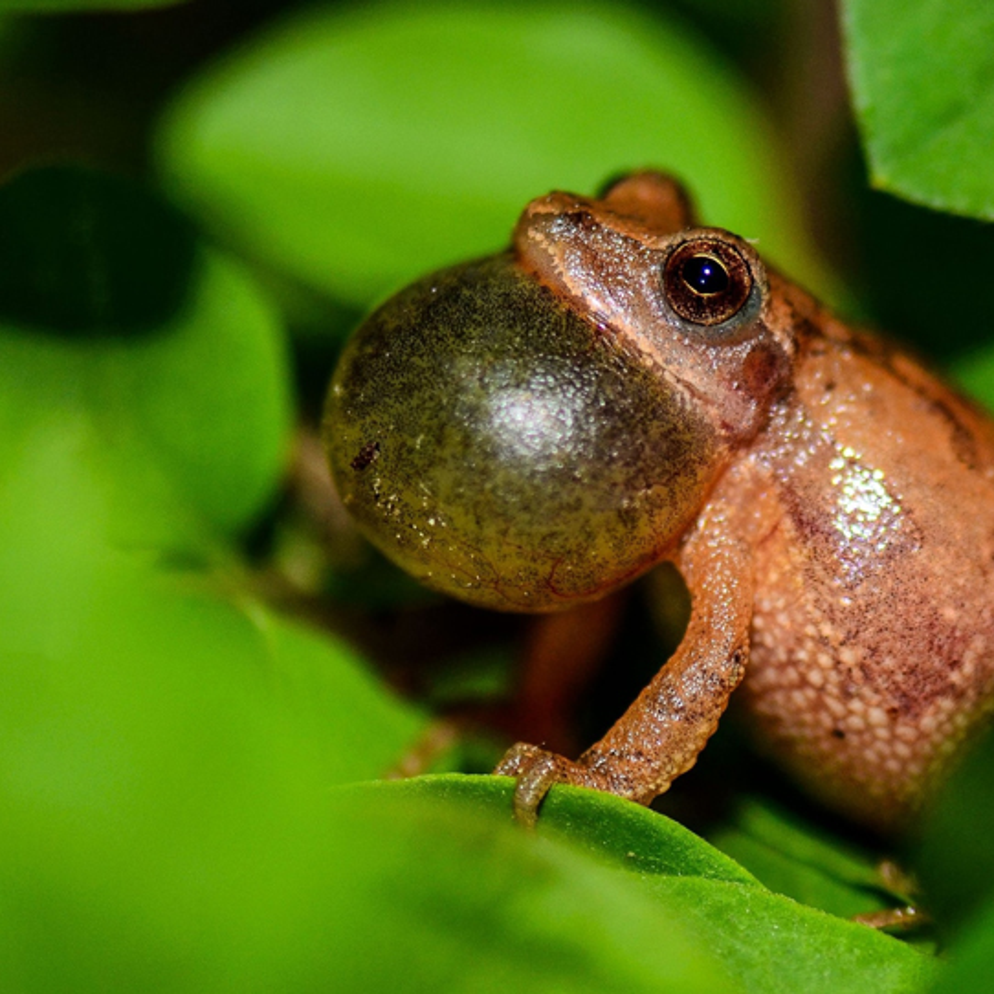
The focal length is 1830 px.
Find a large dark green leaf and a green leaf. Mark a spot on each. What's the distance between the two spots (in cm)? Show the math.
Large dark green leaf: at (118, 353), depth ≈ 7.2 cm
Green leaf: at (573, 822), depth ≈ 6.1 cm
Difference in the image plane ≈ 2.5 cm
Depth difference = 7.2 − 6.1 = 1.1 cm
Straight-line distance = √(difference in the image plane² + depth difference²) = √(2.5² + 1.1²) = 2.7 cm
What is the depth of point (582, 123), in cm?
9.5
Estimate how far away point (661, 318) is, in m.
0.07
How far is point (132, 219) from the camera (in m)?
0.07
